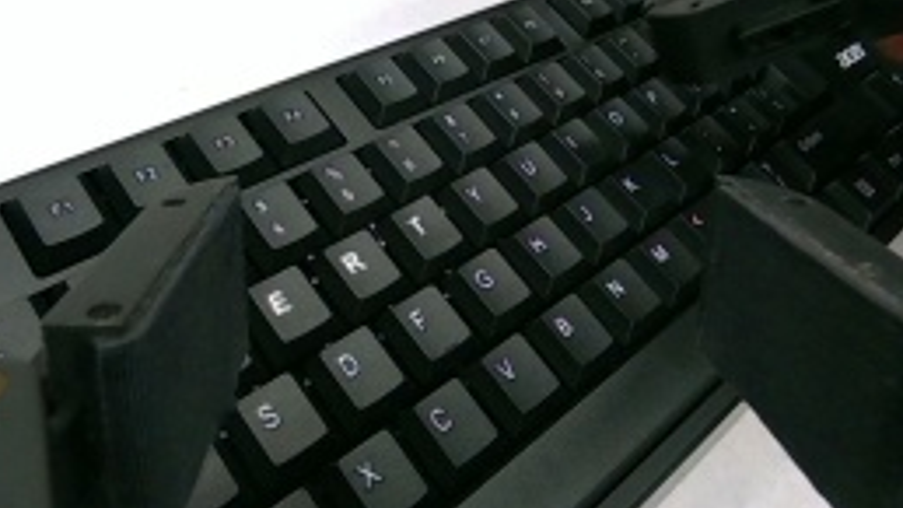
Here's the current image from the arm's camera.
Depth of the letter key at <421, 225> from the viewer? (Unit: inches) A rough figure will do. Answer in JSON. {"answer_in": 7}
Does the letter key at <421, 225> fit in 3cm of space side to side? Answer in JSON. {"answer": true}
